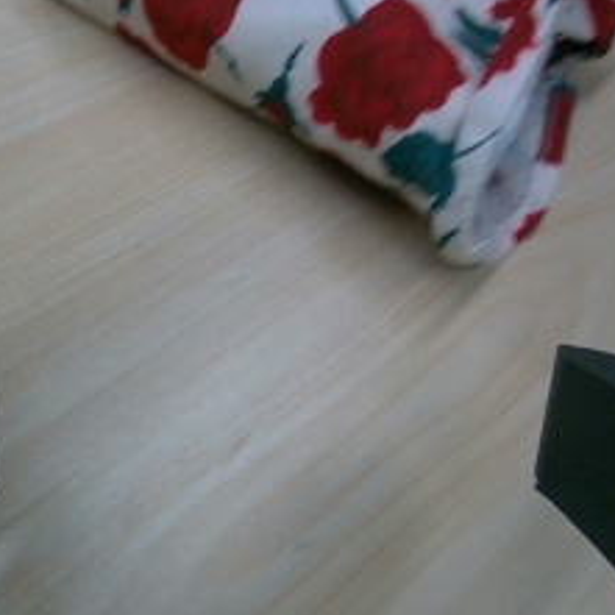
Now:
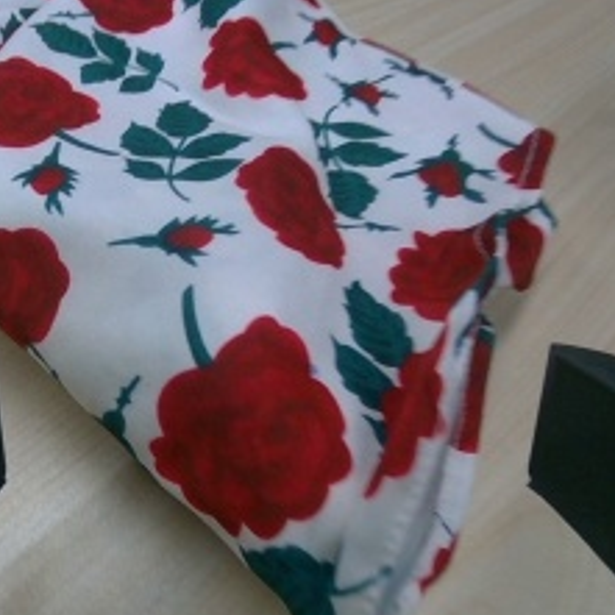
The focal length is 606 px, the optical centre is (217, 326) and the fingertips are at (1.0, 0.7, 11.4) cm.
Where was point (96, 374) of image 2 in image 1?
[269, 49]
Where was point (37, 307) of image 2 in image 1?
[221, 9]
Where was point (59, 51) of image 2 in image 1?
out of view
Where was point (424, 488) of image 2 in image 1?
[524, 79]
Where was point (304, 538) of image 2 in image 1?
[433, 123]
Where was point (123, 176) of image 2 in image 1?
out of view
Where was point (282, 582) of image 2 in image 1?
[414, 161]
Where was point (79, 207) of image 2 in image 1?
out of view
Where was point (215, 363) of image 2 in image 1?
[362, 21]
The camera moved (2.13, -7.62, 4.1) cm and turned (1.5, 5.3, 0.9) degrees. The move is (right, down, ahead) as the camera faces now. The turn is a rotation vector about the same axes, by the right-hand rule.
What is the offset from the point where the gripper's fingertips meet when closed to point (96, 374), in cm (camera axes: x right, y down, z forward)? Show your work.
Match in image 1: (269, 49)
Lens distortion: small
With the camera's turn undone = (269, 49) rotated by (-1.5, -5.3, -0.9) degrees = (208, 69)
Disparity in y = 69 - 374 = -305 px
Pixels from centre = 69 - 326 = -257 px
Depth = (focal length * move down - pixels from centre * move ahead) / disparity = (606 * (-7.62) - (-257) * 4.1) / (-305) = (-4617.72 - (-1053.7)) / (-305) = -3564.02 / (-305) = 11.7 cm
Right of the camera = (x - centre x) * depth / focal length = (96 - 217) * 11.7 / 606 = -2.3 cm
Down from the camera = (y - centre y) * depth / focal length = (374 - 326) * 11.7 / 606 = 0.9 cm
From the fingertips = (right, down, depth) - fingertips = (-2.3, 0.9, 11.7) - (1.0, 0.7, 11.4) = (-3.3, 0.2, 0.3) cm
Is that point where the fingertips would close? maybe
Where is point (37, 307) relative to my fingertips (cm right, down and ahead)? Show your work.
Match in image 1: (221, 9)
Lens distortion: small
With the camera's turn undone = (221, 9) rotated by (-1.5, -5.3, -0.9) degrees = (160, 28)
Disparity in y = 28 - 307 = -279 px
Pixels from centre = 28 - 326 = -298 px
Depth = (focal length * move down - pixels from centre * move ahead) / disparity = (606 * (-7.62) - (-298) * 4.1) / (-279) = (-4617.72 - (-1221.8)) / (-279) = -3395.92 / (-279) = 12.2 cm
Right of the camera = (x - centre x) * depth / focal length = (37 - 217) * 12.2 / 606 = -3.6 cm
Down from the camera = (y - centre y) * depth / focal length = (307 - 326) * 12.2 / 606 = -0.4 cm
From the fingertips = (right, down, depth) - fingertips = (-3.6, -0.4, 12.2) - (1.0, 0.7, 11.4) = (-4.6, -1.1, 0.8) cm
Is that point where the fingertips would close? maybe
